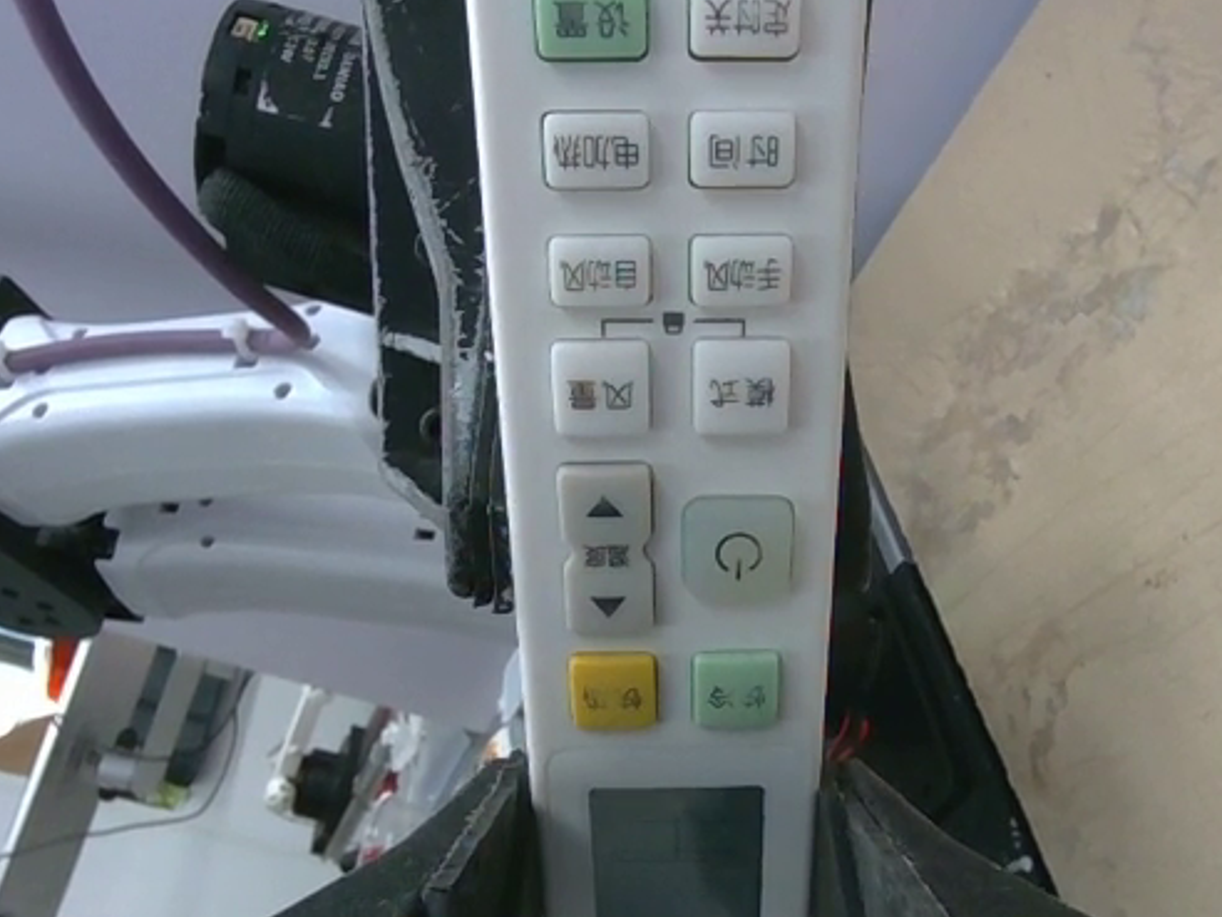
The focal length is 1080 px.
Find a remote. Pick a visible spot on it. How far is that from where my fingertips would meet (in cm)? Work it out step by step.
Where the fingertips would meet: pixel (682, 743), depth ≈ 14.8 cm
Remote: pixel (664, 53), depth ≈ 9.7 cm
Ahead = object depth - fingertip depth = 9.7 - 14.8 = -5.1 cm
Right of the fingertips ≈ -0.1 cm
Down from the fingertips ≈ -7.1 cm
Total distance = sqrt(ahead^2 + right^2 + down^2) = sqrt((-5.1)^2 + (-0.1)^2 + (-7.1)^2) = 8.7 cm
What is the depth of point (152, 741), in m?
1.187
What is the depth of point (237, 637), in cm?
103.3
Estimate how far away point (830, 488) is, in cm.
11.5
